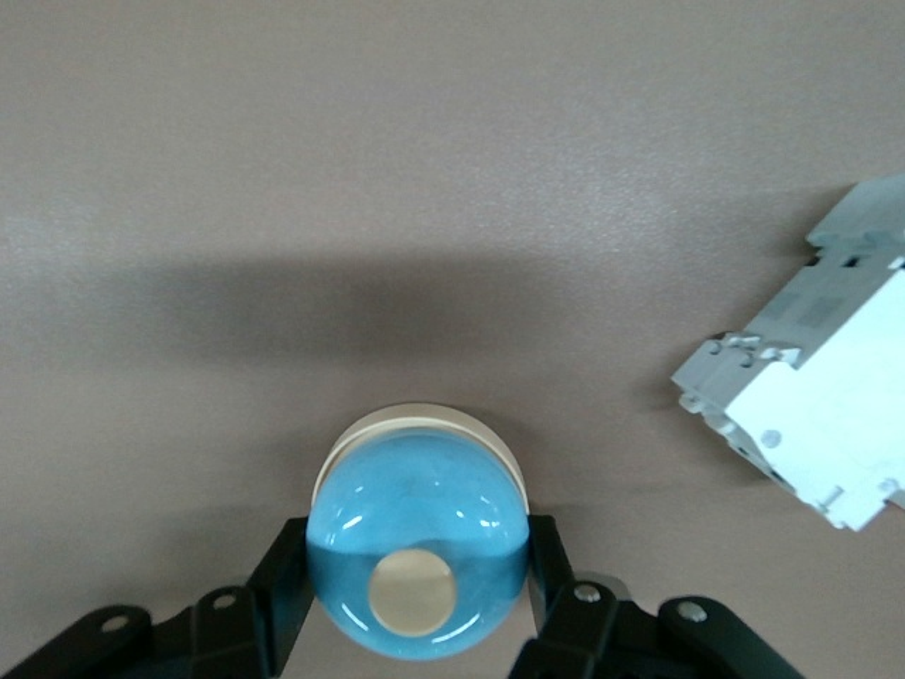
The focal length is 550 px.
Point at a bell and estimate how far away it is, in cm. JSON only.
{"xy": [420, 553], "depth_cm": 12.1}
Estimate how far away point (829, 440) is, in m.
0.12
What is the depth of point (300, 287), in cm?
15.3
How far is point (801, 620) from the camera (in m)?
0.16
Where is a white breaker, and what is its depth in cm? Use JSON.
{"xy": [813, 410], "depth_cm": 11.9}
